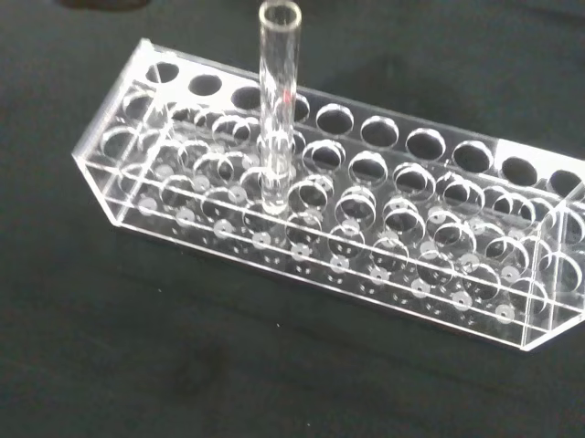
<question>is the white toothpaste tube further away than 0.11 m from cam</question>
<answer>White toothpaste tube not visible</answer>
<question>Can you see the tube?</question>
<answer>Yes</answer>
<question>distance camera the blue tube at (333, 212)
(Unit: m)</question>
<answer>Not found</answer>
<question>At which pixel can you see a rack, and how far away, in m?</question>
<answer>(328, 228), 0.279 m</answer>
